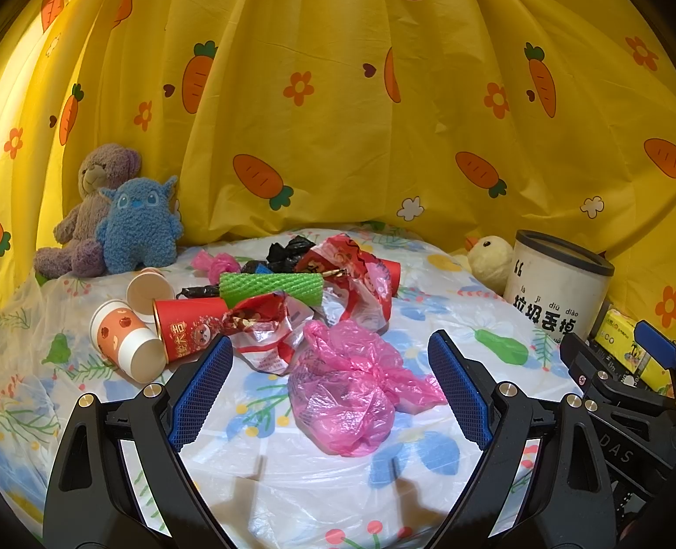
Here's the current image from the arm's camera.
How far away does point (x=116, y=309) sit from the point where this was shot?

I'd say 0.211 meters.

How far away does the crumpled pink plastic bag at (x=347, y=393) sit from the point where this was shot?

I'd say 0.190 meters.

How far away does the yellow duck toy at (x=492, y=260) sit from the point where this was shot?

I'd say 0.517 meters.

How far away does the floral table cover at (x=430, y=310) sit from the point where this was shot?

I'd say 0.375 meters.

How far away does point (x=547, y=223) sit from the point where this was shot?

I'd say 0.485 meters.

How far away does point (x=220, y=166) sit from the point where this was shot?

I'd say 0.489 meters.

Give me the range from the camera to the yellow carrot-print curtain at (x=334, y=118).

About 0.470 meters.

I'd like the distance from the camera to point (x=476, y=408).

That's 0.069 meters.

